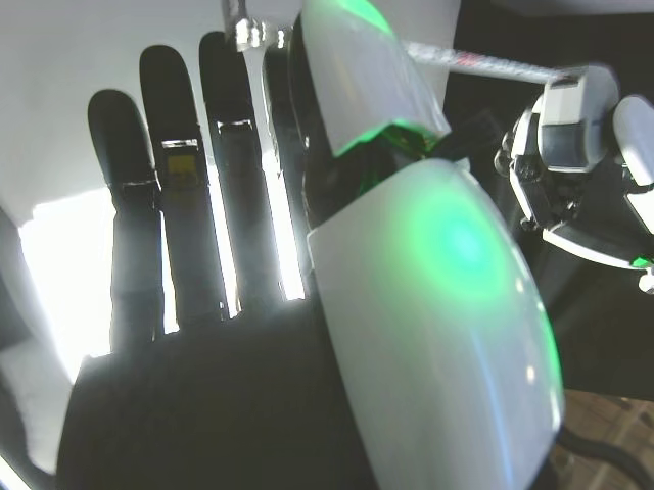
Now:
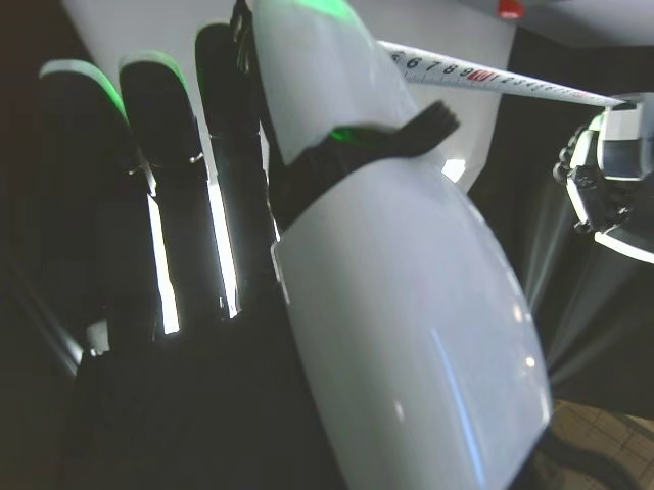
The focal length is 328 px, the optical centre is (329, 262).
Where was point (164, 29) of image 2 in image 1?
out of view
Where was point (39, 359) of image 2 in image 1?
out of view
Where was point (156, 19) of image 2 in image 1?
out of view
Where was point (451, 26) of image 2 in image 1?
out of view
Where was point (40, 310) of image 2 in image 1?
out of view
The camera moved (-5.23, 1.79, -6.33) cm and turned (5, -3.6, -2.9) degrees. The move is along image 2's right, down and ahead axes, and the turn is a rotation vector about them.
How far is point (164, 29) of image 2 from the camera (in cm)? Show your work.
Match in image 1: out of view, so can't triangulate
Estimated depth: about 23.1 cm
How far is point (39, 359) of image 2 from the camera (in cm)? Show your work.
Match in image 1: out of view, so can't triangulate
Estimated depth: about 30.1 cm
